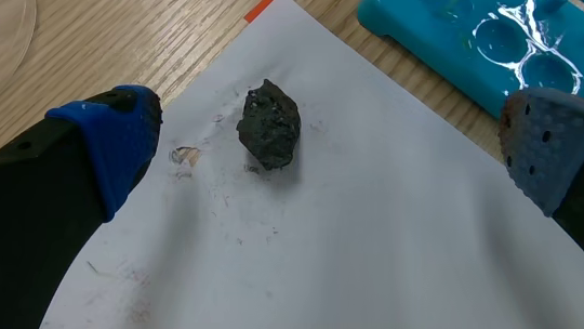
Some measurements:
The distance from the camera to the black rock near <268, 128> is 13.4 centimetres.
